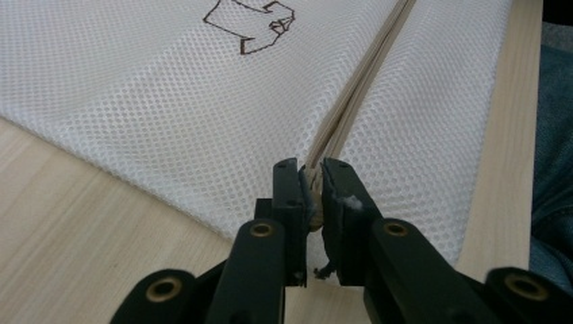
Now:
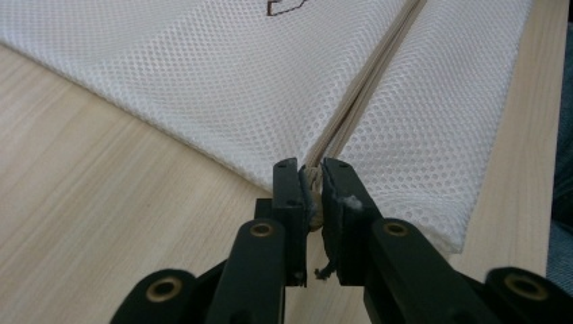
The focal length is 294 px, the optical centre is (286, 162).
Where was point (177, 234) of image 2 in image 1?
hidden
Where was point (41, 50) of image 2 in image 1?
[5, 106]
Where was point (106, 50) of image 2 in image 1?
[74, 102]
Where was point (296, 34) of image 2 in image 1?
[270, 73]
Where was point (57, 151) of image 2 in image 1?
[23, 218]
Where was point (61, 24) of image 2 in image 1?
[27, 76]
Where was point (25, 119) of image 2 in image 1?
out of view
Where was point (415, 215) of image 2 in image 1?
hidden
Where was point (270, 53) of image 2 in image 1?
[245, 95]
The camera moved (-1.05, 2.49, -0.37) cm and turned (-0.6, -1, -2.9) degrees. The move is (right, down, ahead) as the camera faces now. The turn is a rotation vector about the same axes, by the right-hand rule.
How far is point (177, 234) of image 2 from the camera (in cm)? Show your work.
In image 1: hidden, so can't triangulate
Estimated depth ≈ 13.7 cm
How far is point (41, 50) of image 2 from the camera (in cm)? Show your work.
In image 1: (5, 106)
Lens distortion: small
Without the rotation = (5, 106) rotated by (0.6, 1, 2.9) degrees = (17, 90)
Disparity in y = 90 − 50 = 40 px
Pixels from centre = 90 − 162 = -72 px
Depth = (focal length × move down − pixels from centre × move ahead) ÷ disparity = (294 × 2.49 − (-72) × (-0.37)) ÷ 40 = (732.06 − 26.64) ÷ 40 = 705.42 ÷ 40 = 17.6 cm
